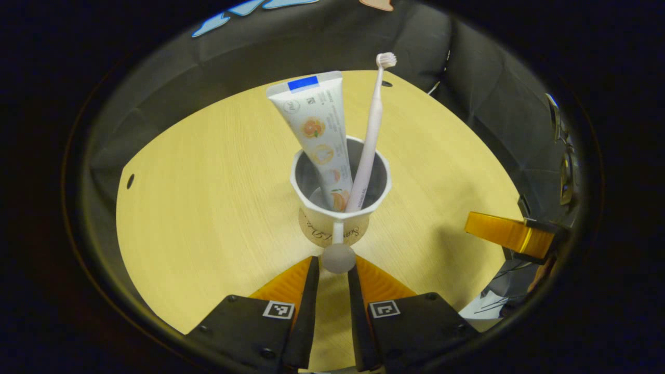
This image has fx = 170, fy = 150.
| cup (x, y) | (338, 220) |
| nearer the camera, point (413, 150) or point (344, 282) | point (344, 282) |
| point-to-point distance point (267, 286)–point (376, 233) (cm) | 16.2 |
